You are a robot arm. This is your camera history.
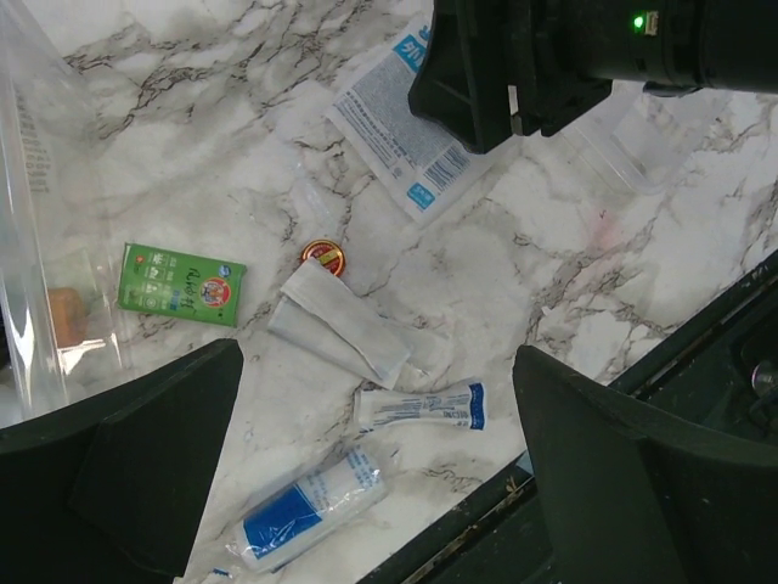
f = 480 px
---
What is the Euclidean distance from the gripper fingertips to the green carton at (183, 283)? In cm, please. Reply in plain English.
My estimate: 14.0 centimetres.
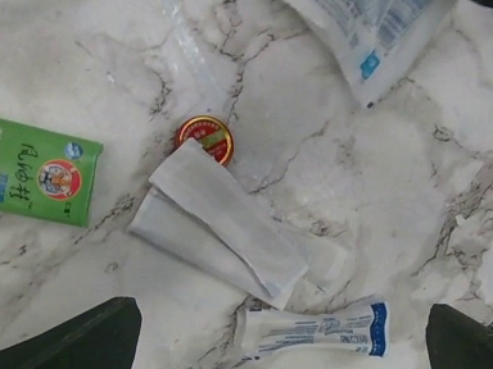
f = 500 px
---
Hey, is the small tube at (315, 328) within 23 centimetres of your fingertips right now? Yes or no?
Yes.
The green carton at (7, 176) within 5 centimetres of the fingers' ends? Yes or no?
No.
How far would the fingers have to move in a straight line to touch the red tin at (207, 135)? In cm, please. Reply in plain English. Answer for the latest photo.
That's about 10.7 centimetres.
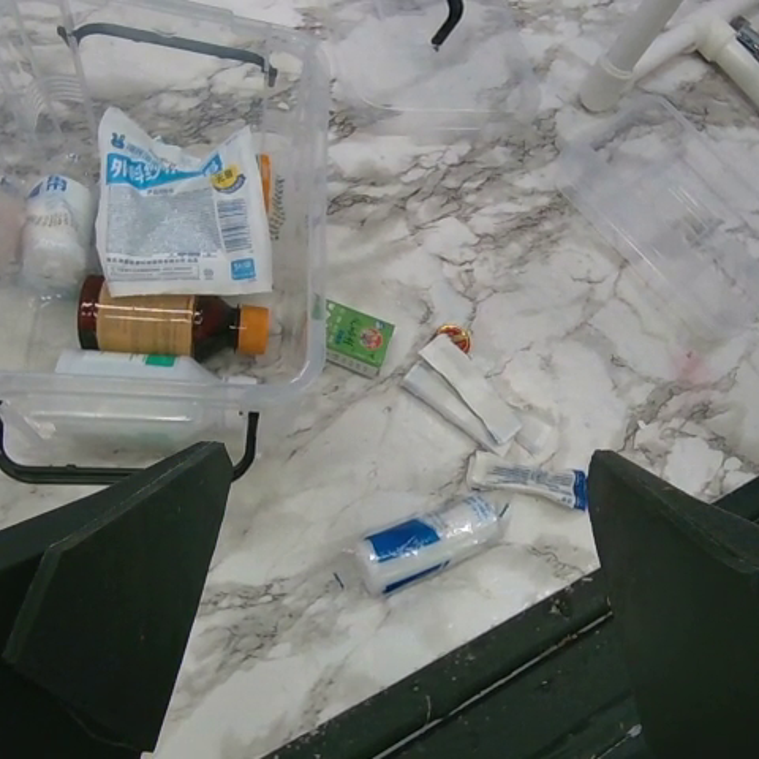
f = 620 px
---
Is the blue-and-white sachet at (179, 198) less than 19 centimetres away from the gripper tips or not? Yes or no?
No.
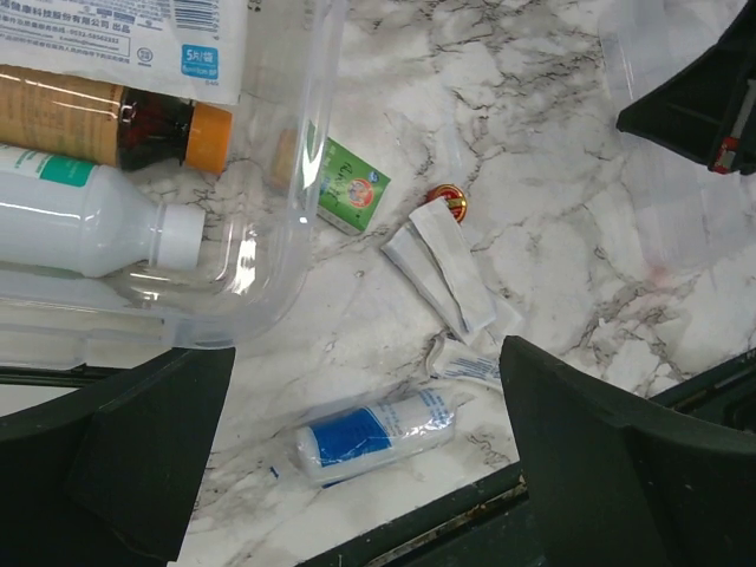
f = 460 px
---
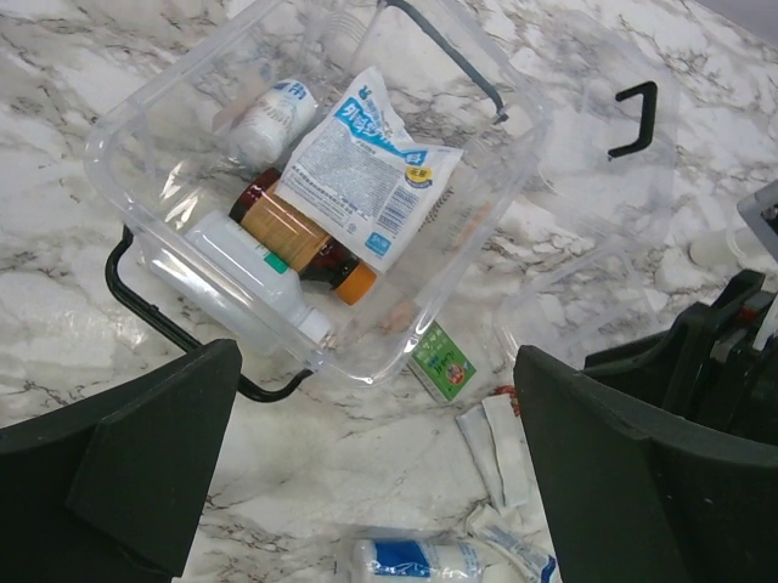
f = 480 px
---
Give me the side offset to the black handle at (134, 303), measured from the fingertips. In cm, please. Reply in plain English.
11.7 centimetres left, roughly.
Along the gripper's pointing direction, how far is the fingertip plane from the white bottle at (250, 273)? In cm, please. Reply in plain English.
Approximately 10.8 centimetres.
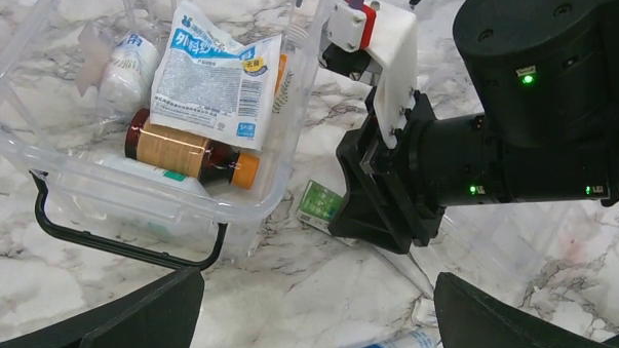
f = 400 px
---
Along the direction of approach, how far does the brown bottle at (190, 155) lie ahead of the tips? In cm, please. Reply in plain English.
16.0 centimetres in the pointing direction.
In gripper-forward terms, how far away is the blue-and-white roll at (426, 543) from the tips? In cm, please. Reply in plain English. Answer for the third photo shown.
7.5 centimetres from the fingertips.
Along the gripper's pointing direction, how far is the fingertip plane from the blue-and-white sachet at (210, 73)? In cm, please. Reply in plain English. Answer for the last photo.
21.8 centimetres from the fingertips.
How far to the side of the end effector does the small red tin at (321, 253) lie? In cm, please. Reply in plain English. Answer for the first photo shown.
Approximately 3.4 centimetres left.
